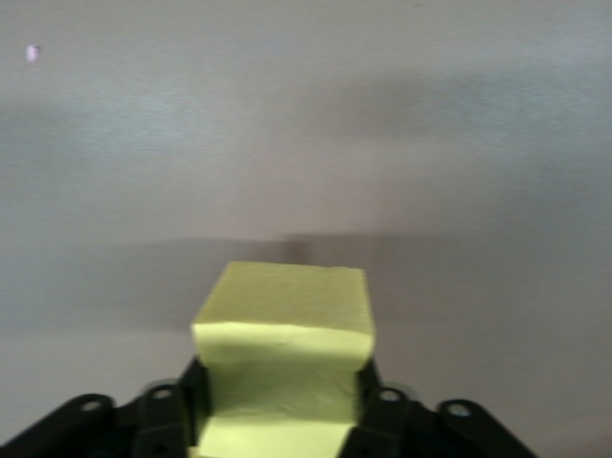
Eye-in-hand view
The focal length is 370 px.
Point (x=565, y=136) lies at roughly 0.211 meters from the camera.
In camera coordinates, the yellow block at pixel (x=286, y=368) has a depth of 0.129 meters.
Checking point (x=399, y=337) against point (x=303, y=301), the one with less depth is point (x=303, y=301).
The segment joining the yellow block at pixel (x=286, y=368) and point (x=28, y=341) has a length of 0.231 meters.
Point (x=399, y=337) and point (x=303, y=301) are 0.134 meters apart.
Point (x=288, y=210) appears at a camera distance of 0.226 meters.
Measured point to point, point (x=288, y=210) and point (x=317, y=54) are 0.089 meters apart.
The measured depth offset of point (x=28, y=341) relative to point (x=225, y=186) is 0.036 meters.
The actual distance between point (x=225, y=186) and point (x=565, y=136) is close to 0.199 meters.
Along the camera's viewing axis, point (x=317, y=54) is 0.200 meters out.
